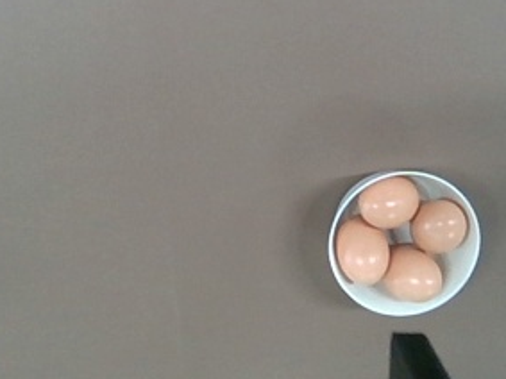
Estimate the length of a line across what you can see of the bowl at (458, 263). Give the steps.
Actual size ≈ 11.7 cm
Edges: (328, 243), (480, 243)
Size in pixels = 480 - 328 = 152 px
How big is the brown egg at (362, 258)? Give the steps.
Actual size ≈ 4.8 cm
Edges: (362, 220), (362, 283)
Size in pixels = 283 - 220 = 63 px
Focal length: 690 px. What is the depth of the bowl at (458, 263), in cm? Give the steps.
Depth = focal length * actual size / size in pixels = 690 * 11.7 / 152 = 53.1 cm
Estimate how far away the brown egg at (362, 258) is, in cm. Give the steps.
Depth = focal length * actual size / size in pixels = 690 * 4.8 / 63 = 52.6 cm
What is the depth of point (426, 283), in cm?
52.8
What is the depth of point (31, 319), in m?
0.590
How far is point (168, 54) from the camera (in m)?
0.556
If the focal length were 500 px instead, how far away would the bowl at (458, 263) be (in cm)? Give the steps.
Depth = focal length * actual size / size in pixels = 500 * 11.7 / 152 = 38.5 cm
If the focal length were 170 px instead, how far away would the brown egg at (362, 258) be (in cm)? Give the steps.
Depth = focal length * actual size / size in pixels = 170 * 4.8 / 63 = 13.0 cm
